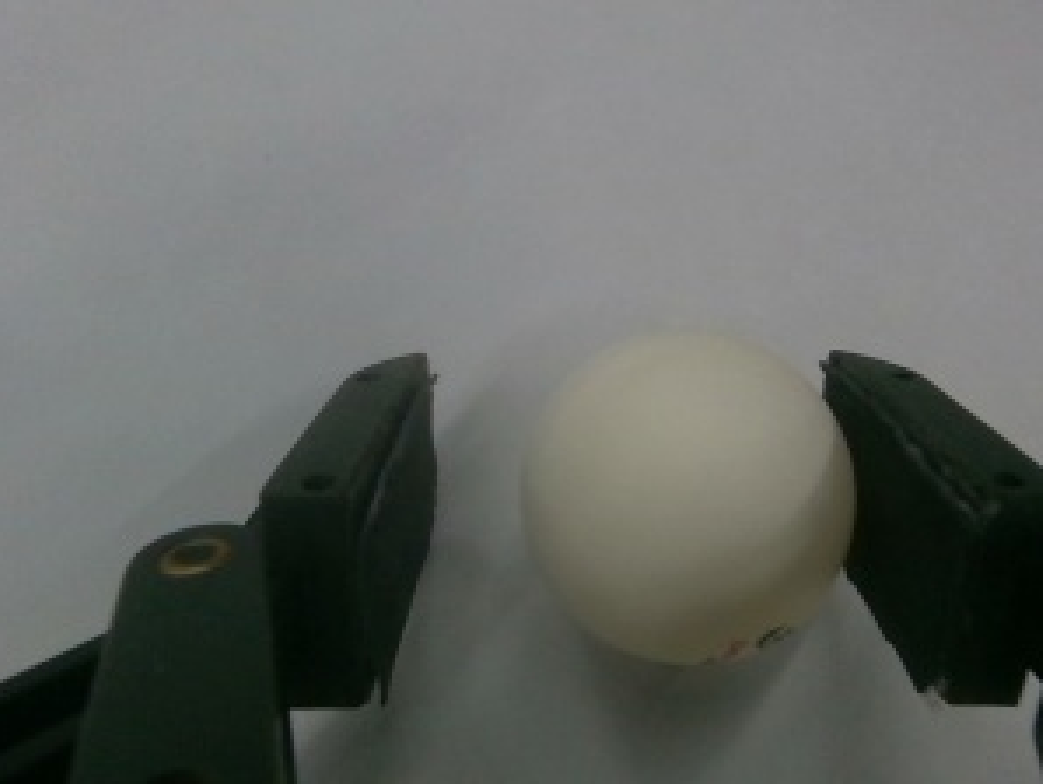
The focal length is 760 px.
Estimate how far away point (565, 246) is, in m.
0.140
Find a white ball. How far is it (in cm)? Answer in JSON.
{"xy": [687, 491], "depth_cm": 6.8}
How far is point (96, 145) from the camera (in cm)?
13.9
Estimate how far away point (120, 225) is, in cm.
13.1
